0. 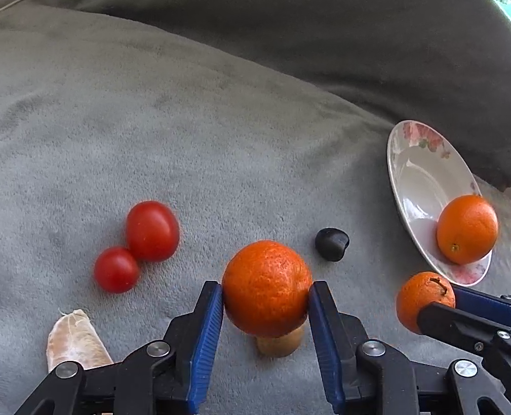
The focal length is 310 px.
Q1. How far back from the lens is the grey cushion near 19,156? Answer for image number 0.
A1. ~153mm

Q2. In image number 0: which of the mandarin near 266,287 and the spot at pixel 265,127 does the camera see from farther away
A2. the spot at pixel 265,127

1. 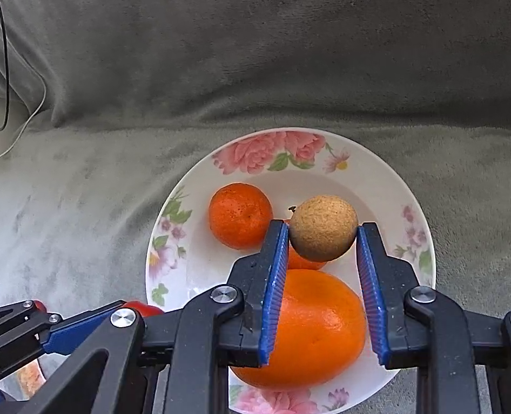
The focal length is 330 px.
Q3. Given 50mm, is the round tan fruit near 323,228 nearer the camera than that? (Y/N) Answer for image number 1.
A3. N

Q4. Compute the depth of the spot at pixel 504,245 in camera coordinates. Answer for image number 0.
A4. ~350mm

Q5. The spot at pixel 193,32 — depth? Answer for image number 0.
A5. ~266mm

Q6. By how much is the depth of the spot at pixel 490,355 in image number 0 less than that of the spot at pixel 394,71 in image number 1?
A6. 79mm

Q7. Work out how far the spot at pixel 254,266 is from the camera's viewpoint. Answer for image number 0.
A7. ~117mm

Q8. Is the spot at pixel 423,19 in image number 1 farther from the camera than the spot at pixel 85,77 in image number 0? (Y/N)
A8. N

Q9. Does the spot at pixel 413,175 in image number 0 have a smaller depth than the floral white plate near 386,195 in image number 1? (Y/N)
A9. N

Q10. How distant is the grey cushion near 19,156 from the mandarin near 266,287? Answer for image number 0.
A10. ~169mm

